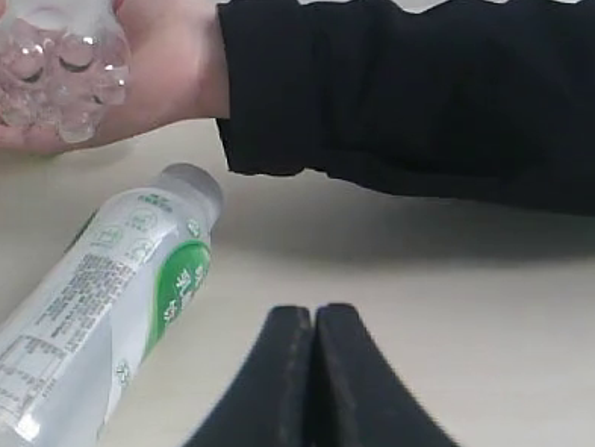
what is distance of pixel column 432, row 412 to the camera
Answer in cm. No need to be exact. 32 cm
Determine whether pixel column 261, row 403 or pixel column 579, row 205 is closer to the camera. pixel column 261, row 403
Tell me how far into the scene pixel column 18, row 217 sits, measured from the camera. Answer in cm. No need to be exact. 44 cm
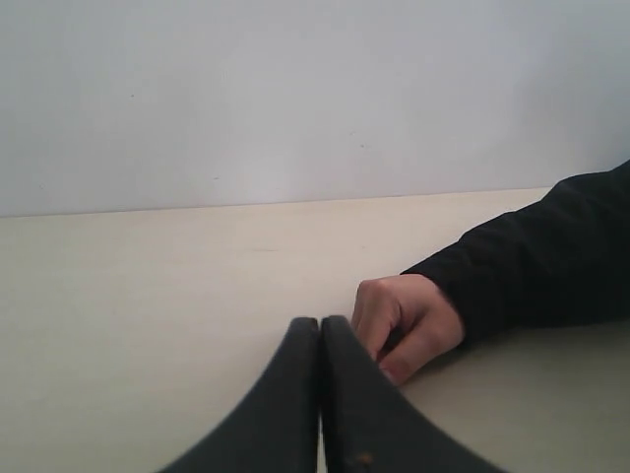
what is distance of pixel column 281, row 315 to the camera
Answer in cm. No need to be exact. 46 cm
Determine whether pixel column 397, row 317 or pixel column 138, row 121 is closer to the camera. pixel column 397, row 317
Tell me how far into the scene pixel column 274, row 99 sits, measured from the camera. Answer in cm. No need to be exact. 62 cm
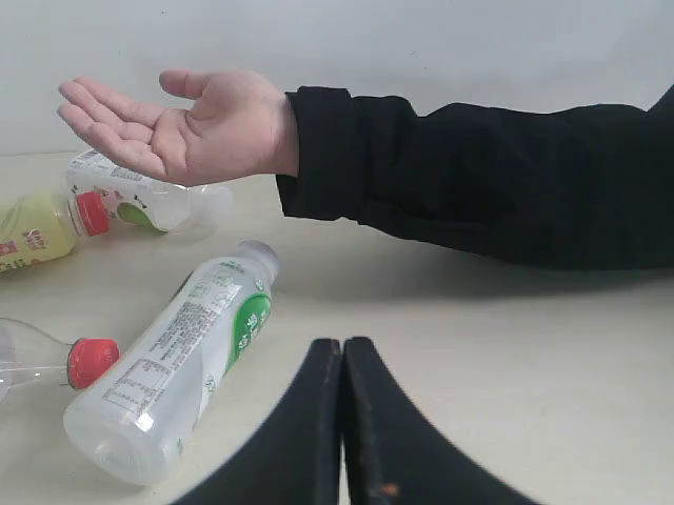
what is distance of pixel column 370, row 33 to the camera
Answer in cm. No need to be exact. 58 cm
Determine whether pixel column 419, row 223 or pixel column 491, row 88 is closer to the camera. pixel column 419, row 223
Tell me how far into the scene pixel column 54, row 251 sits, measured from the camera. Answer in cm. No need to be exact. 44 cm
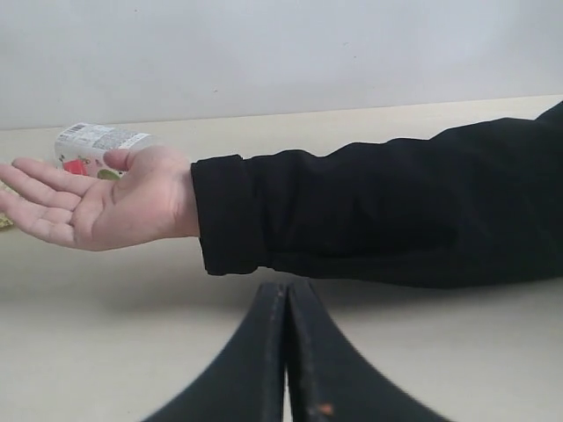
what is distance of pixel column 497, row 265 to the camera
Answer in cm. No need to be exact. 29 cm
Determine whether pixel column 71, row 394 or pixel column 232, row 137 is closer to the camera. pixel column 71, row 394
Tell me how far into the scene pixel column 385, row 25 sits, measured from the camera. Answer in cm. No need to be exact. 58 cm
